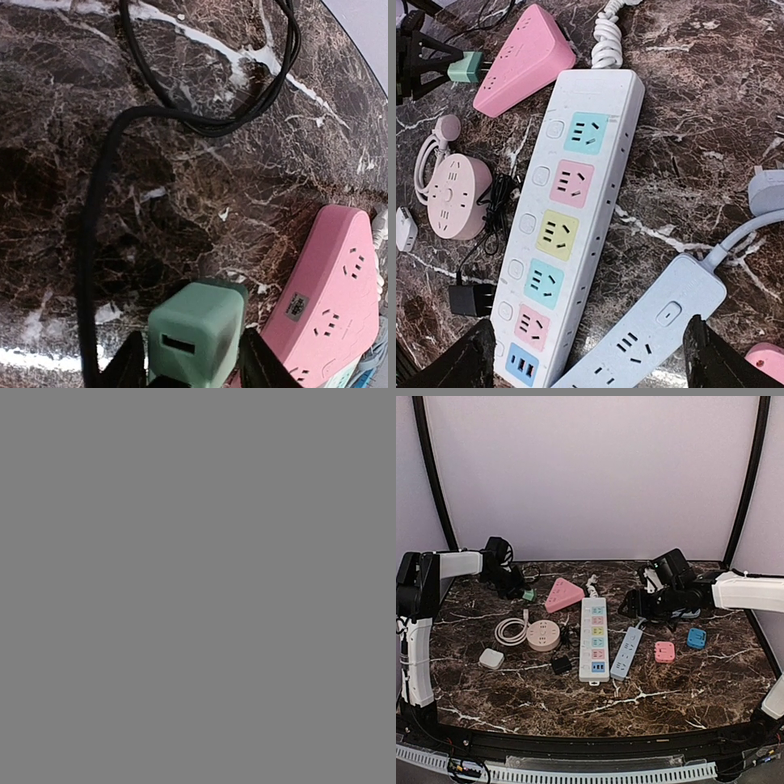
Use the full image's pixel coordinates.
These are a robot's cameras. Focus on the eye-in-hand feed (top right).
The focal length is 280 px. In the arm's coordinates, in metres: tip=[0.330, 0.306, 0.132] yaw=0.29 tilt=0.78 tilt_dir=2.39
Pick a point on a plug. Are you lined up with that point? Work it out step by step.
Plug: pixel (464, 67)
Going straight down, the gripper lands at: (649, 298)
Error right in the image ~ -0.230 m
Error up in the image ~ 0.268 m
Image right, in the arm's axes = (cos(yaw), sin(yaw)) = (cos(0.29), sin(0.29)) = (0.958, 0.286)
Image up, in the arm's axes = (-sin(yaw), cos(yaw)) = (-0.286, 0.958)
Move = error right * image right + error up * image up = -0.230 * (0.958, 0.286) + 0.268 * (-0.286, 0.958) = (-0.297, 0.191) m
New position = tip + move = (0.330, 0.306) + (-0.297, 0.191) = (0.033, 0.497) m
Length of the move = sqrt((-0.297)**2 + 0.191**2) = 0.353 m
Lined up (within 0.02 m)? 0.353 >= 0.02, so no
